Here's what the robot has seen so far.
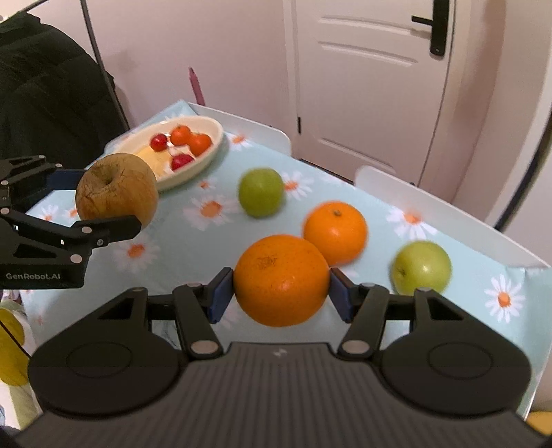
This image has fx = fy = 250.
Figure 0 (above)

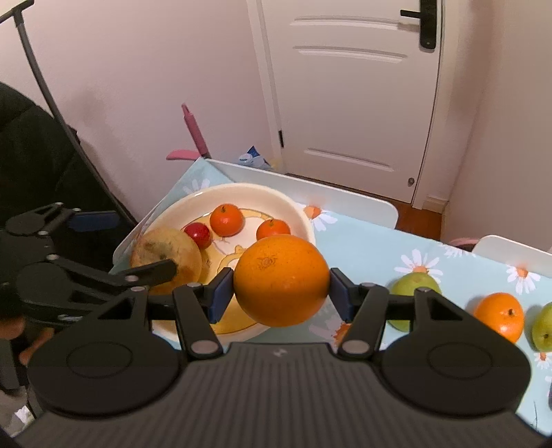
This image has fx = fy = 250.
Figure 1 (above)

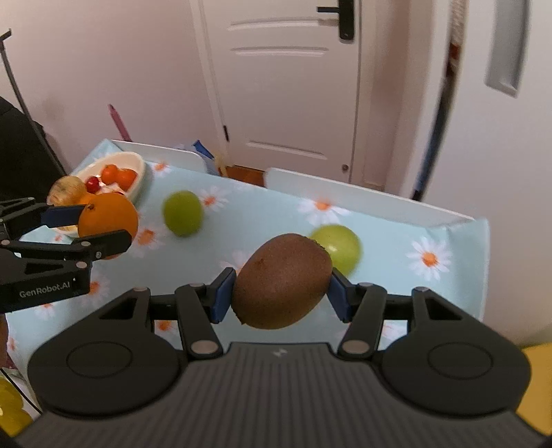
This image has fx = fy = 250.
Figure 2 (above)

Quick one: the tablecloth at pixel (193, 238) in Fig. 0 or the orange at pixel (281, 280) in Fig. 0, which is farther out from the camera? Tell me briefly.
The tablecloth is the farther one.
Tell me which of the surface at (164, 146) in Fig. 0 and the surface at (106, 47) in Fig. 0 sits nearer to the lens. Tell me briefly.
The surface at (164, 146) in Fig. 0 is in front.
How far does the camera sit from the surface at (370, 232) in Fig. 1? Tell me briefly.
Its depth is about 27.9 cm.
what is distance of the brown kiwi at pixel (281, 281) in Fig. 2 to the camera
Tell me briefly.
Approximately 11.8 cm.
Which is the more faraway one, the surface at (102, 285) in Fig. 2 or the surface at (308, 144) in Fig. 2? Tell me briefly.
The surface at (308, 144) in Fig. 2 is the farther one.
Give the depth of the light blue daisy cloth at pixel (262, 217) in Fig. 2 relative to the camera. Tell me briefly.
Roughly 31.4 cm.
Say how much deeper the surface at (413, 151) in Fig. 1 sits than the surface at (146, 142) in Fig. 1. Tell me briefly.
By about 32.0 cm.
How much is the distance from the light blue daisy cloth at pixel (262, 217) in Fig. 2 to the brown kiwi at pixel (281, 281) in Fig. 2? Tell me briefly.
roughly 19.9 cm
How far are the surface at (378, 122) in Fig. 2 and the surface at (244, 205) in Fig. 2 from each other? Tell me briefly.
I'd say 96.1 cm.
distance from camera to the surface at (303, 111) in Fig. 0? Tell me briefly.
Its depth is about 138.9 cm.
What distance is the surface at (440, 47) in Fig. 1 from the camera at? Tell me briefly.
The camera is 66.8 cm from the surface at (440, 47) in Fig. 1.
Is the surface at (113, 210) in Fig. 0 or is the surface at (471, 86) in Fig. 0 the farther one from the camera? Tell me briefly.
The surface at (471, 86) in Fig. 0 is further away.
